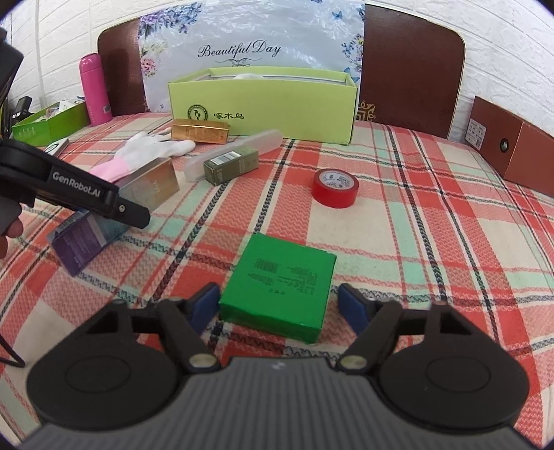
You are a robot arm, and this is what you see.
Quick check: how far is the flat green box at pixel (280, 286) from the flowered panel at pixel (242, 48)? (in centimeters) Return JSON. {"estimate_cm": 47.5}
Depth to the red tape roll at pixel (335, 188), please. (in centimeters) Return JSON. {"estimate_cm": 23.8}
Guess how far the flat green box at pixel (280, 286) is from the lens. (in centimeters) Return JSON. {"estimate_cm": 13.6}
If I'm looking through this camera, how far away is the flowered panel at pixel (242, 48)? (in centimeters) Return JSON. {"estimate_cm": 41.6}
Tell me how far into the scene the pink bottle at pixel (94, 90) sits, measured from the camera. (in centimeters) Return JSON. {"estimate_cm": 45.0}
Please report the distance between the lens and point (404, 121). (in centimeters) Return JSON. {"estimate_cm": 44.5}
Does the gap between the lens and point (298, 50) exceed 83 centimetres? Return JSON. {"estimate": false}
